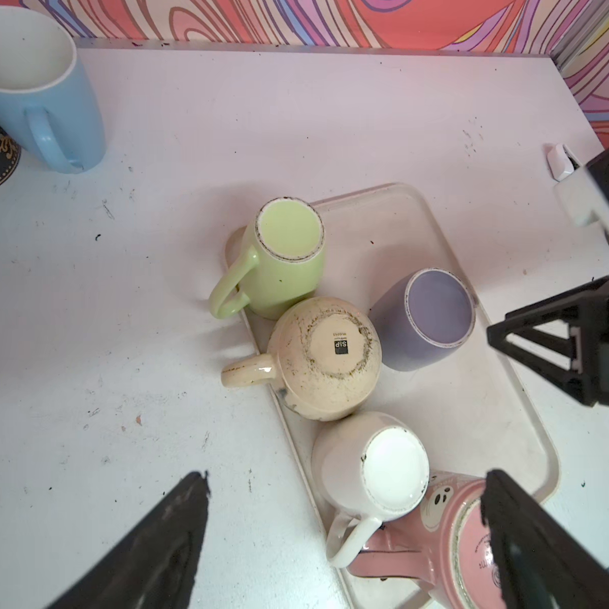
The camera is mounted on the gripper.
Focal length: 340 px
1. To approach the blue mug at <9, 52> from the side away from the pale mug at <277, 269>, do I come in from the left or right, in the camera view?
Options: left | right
left
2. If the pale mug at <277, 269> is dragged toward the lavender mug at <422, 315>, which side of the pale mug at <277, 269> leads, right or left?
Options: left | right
right
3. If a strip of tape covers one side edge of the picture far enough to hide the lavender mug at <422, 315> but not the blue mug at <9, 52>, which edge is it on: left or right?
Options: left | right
right
